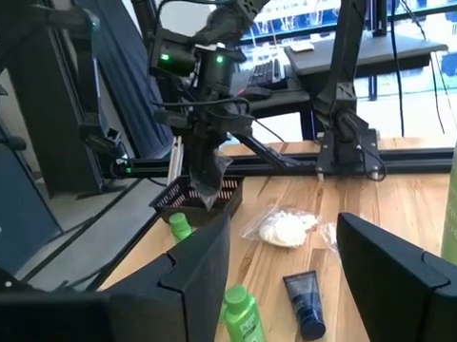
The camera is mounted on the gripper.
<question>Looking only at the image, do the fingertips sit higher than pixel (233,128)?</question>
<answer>No.</answer>
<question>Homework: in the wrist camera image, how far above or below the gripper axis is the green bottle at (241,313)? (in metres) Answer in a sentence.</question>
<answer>Measured in the wrist cam image, the green bottle at (241,313)'s vertical distance from the end effector's aim line is 0.175 m down.</answer>
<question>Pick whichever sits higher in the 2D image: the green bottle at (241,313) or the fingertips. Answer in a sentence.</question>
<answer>In the 2D image, the fingertips appear higher than the green bottle at (241,313).</answer>
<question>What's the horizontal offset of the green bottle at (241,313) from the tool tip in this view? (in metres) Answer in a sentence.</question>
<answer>To line the gripper up with the green bottle at (241,313), it needs to move 0.028 m to the left.</answer>
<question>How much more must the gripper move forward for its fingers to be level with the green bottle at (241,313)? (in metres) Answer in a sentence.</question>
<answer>Along the gripper's pointing direction, the green bottle at (241,313) lies ahead of the fingertips by 0.132 m.</answer>
